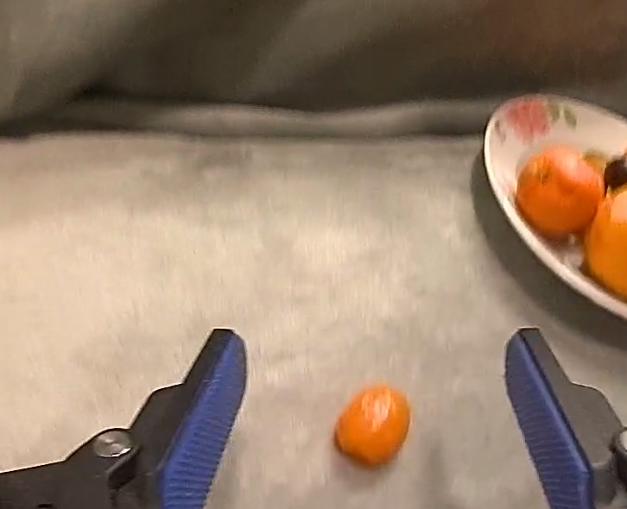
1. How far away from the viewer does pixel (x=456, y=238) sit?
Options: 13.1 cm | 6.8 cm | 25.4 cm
25.4 cm
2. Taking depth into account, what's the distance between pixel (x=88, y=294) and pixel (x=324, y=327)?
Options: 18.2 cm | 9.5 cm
9.5 cm
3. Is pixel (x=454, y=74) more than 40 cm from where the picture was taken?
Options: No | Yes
No
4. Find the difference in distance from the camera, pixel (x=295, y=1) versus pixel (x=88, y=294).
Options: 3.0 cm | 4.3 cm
4.3 cm
